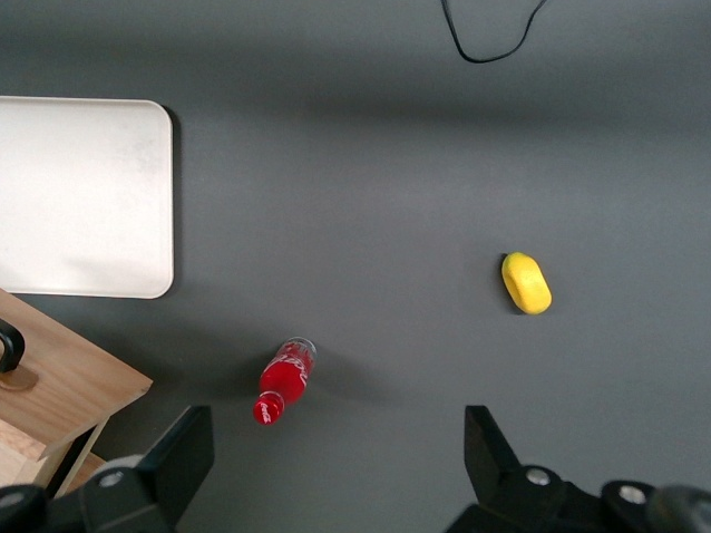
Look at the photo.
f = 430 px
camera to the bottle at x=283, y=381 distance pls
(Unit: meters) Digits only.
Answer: 0.473
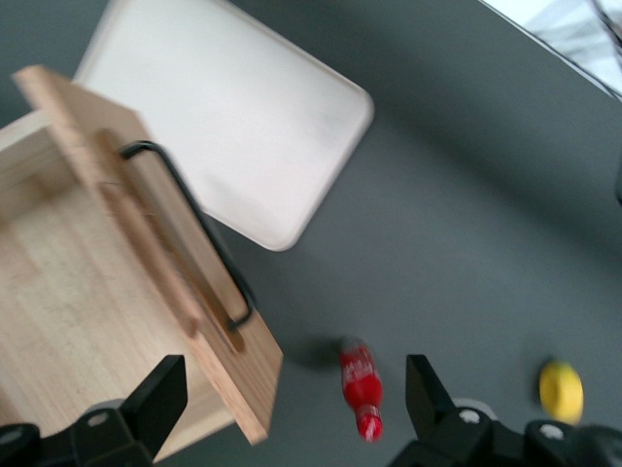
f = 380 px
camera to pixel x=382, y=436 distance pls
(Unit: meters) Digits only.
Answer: 0.620
